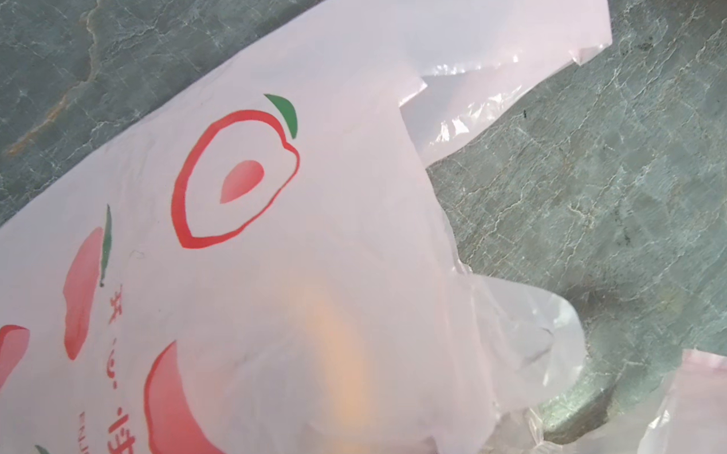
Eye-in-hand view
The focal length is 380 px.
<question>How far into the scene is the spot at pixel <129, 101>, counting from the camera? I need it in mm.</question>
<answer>~321 mm</answer>
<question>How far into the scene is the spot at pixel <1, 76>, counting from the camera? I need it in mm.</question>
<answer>~337 mm</answer>
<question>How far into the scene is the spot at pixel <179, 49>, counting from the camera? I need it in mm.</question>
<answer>~323 mm</answer>
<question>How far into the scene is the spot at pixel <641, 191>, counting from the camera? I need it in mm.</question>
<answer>~256 mm</answer>
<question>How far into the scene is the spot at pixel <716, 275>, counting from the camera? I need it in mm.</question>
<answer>~237 mm</answer>
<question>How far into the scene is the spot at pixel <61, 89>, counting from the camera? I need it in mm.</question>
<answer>~329 mm</answer>
